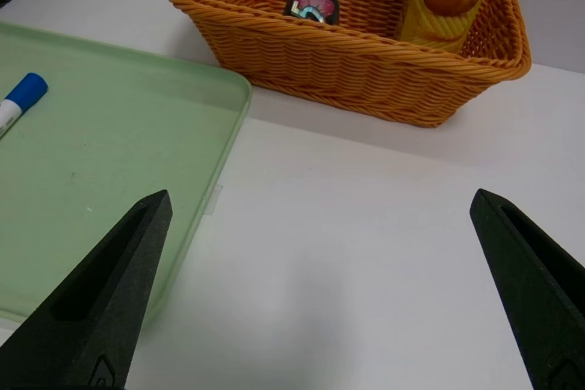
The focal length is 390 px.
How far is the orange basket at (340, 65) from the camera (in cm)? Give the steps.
True span: about 25.9 cm
Opposite edges: (220, 63), (531, 63)
Span in the image = 531 - 220 = 311 px
Depth = focal length * true span / span in the image = 390 * 25.9 / 311 = 32.5 cm
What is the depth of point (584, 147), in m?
0.382
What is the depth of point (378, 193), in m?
0.318
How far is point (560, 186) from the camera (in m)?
0.345
